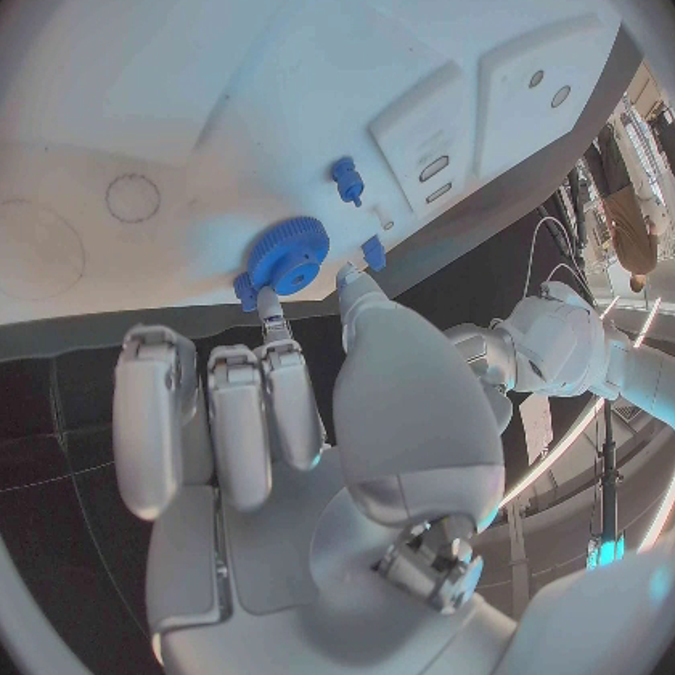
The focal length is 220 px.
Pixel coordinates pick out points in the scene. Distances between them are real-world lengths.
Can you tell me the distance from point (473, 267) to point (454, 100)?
65.7 centimetres

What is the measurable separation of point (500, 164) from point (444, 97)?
12.6cm

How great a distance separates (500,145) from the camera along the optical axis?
118 millimetres

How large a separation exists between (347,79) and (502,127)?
127mm

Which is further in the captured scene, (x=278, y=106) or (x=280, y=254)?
(x=280, y=254)

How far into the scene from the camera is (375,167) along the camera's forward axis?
0.382 ft

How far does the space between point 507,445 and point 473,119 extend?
1200mm

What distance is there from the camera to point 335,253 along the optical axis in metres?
0.201

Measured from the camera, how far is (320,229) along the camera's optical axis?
13.7 centimetres

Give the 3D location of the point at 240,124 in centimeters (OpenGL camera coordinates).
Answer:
(-3.6, 6.3, -6.0)

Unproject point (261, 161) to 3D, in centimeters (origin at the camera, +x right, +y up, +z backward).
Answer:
(-3.4, 6.2, -8.0)

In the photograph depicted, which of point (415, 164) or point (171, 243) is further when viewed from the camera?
point (415, 164)

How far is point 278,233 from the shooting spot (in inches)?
4.91

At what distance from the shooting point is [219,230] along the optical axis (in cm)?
10.4

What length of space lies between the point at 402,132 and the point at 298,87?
0.196 feet

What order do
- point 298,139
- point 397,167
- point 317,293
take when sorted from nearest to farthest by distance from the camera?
point 298,139 → point 397,167 → point 317,293

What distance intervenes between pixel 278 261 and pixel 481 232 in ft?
1.435

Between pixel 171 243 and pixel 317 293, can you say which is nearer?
pixel 171 243

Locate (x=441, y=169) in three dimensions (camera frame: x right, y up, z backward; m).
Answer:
(0.076, 0.096, -0.128)

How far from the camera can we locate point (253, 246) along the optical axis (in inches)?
5.24

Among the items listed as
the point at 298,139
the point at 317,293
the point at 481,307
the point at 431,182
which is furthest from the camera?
the point at 481,307

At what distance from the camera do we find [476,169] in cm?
14.5

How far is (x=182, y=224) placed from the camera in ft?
0.279
